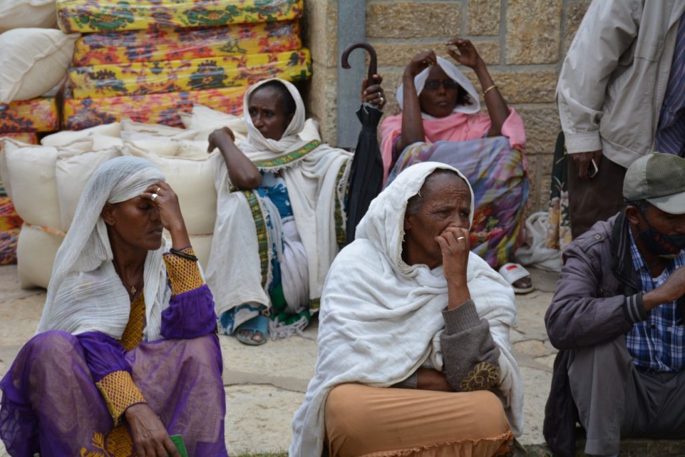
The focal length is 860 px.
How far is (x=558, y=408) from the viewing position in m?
3.34

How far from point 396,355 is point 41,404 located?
3.73ft

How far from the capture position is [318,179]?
198 inches

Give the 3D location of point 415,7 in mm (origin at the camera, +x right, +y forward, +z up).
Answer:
(497, 5887, 1511)

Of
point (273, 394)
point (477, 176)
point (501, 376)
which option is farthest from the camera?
point (477, 176)

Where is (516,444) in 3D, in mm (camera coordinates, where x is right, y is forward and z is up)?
(609, 3018, -758)

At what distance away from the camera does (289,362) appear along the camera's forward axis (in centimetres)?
448

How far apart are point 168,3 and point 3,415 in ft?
13.1

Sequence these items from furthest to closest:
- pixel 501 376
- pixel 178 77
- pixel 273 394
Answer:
pixel 178 77 → pixel 273 394 → pixel 501 376

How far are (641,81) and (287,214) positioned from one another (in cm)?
206

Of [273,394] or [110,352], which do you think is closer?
[110,352]

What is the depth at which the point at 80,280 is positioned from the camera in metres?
2.99

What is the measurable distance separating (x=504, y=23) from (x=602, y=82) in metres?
1.94

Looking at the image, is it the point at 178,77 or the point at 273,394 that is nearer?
the point at 273,394

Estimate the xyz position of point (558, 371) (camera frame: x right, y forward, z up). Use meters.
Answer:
(0.84, 3.33, -0.55)

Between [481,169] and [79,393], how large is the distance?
3149 mm

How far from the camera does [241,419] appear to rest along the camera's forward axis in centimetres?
385

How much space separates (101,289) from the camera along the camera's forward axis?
3004mm

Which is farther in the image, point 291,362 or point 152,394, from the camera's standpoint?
point 291,362

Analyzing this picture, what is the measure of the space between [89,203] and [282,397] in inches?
60.2

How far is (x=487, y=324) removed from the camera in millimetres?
2750

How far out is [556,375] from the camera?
334 cm

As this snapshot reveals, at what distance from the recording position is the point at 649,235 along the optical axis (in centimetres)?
312
